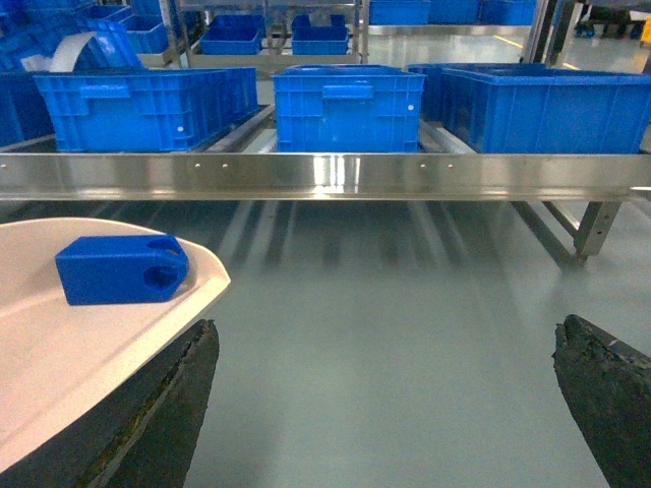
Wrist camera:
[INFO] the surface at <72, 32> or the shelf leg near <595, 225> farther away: the surface at <72, 32>
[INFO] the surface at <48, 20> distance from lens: 130 centimetres
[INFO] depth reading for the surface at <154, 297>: 32 centimetres
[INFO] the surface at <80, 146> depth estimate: 90 centimetres
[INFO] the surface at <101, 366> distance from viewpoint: 27 centimetres
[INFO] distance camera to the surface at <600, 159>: 81 centimetres
